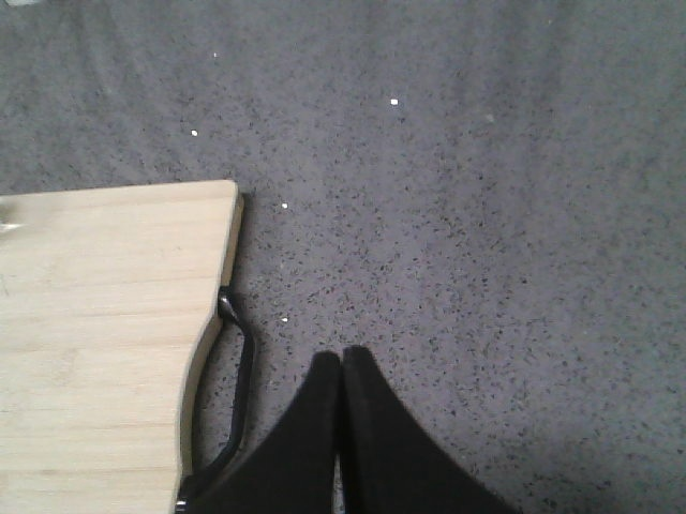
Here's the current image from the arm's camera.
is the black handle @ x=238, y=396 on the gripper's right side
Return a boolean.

false

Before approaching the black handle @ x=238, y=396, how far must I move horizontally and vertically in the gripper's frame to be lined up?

left by 5.0 centimetres / down by 8.2 centimetres

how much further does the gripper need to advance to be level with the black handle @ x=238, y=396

10.9 centimetres

